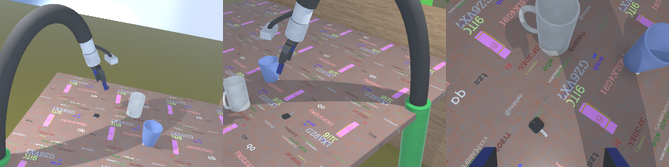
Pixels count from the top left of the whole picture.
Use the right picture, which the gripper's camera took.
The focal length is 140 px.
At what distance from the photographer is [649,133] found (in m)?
0.30

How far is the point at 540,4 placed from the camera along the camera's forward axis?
0.777 ft

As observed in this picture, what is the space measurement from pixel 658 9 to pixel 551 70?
350 millimetres

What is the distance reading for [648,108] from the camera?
12.30 inches

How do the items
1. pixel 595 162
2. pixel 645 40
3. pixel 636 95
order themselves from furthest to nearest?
pixel 636 95 → pixel 595 162 → pixel 645 40

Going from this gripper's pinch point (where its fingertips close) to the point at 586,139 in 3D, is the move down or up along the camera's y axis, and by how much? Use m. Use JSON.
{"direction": "down", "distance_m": 0.065}

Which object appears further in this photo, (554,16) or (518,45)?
(518,45)

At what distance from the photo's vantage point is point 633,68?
1.020 ft

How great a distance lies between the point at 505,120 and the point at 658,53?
36.2cm

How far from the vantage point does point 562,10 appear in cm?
27.5

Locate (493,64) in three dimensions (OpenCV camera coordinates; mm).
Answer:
(-144, -42, 304)

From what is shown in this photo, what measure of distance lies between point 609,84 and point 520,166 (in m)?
0.26

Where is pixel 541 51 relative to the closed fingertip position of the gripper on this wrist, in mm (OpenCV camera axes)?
(-34, -130, 224)

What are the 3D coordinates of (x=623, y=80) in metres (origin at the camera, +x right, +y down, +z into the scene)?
(0.157, -0.008, 0.323)

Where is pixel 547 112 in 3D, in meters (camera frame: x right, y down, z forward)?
(-0.021, 0.062, 0.291)

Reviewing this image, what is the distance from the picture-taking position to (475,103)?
0.28 meters

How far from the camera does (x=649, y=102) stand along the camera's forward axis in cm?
31.6

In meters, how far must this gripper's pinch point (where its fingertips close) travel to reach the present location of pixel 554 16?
0.28

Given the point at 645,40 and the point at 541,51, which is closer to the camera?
the point at 645,40

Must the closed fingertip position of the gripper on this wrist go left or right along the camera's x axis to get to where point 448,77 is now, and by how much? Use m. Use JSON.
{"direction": "left", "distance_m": 0.228}

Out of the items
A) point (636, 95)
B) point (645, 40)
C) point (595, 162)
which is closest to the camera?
point (645, 40)

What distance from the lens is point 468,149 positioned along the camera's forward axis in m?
0.26

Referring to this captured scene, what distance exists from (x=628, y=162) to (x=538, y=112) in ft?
0.70

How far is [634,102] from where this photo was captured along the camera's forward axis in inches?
12.30

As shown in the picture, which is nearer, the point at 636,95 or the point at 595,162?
the point at 595,162

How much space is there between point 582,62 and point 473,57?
0.815 feet

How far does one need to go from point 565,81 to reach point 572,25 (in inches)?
4.91
